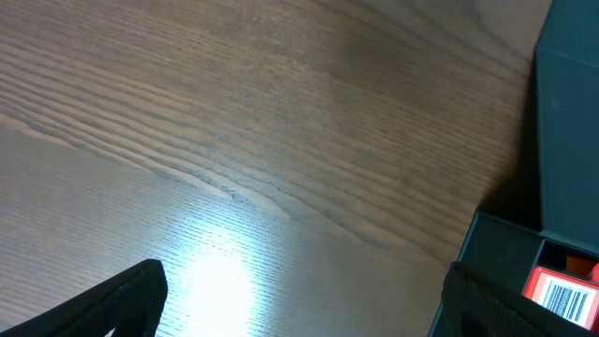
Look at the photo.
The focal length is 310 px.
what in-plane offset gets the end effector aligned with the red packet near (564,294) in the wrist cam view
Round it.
Shift 20 centimetres right and 12 centimetres down.
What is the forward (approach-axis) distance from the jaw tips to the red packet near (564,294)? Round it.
9 centimetres more.
